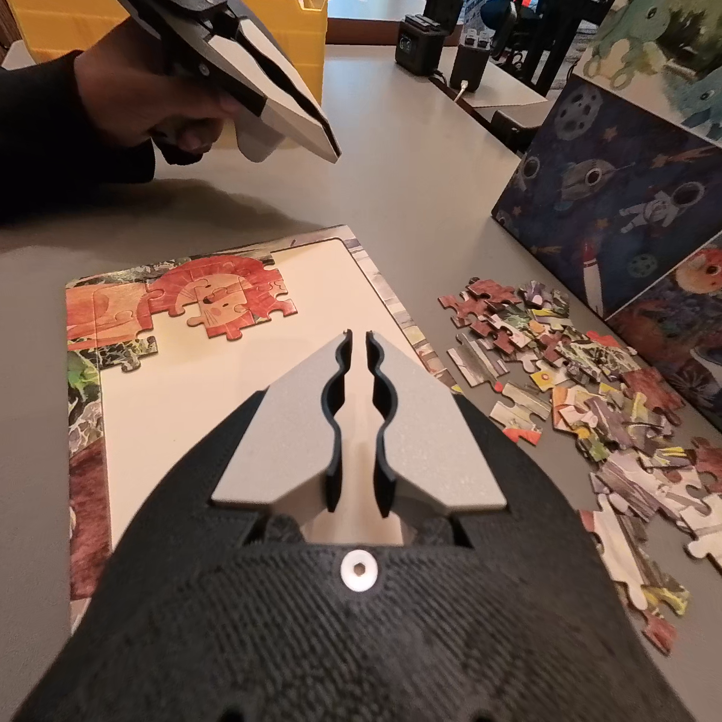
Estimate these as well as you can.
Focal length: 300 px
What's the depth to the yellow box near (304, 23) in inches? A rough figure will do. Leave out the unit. 12
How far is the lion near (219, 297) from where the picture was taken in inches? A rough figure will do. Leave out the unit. 9
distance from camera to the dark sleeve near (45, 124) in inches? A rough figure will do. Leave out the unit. 8
